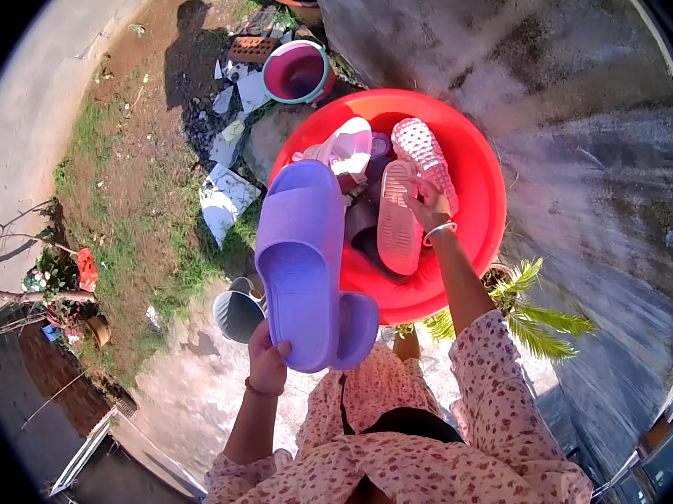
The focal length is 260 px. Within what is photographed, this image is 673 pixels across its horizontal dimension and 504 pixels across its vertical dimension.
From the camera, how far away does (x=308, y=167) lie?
0.32 meters

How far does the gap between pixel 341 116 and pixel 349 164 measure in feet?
0.41

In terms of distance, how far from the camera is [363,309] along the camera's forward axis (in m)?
0.32

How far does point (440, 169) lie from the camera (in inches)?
22.94

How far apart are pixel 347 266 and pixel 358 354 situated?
1.366 feet

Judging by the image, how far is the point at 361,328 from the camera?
1.027 ft

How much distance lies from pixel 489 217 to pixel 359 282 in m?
0.36

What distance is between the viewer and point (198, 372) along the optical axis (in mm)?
1602

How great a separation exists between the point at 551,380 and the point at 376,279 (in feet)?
6.16

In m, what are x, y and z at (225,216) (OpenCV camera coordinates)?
(-0.547, -0.173, 1.190)

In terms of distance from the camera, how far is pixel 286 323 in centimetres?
31.9

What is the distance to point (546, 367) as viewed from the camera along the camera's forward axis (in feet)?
4.22

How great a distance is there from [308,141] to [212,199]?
0.83 meters

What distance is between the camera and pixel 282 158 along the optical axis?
558 millimetres

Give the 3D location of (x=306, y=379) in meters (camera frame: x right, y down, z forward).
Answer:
(-0.198, 0.786, 1.467)

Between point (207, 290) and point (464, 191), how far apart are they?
1353 mm

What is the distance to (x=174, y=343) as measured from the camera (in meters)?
1.54

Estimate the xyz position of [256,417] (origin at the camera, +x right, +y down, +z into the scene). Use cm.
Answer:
(-12.3, 24.5, 31.6)
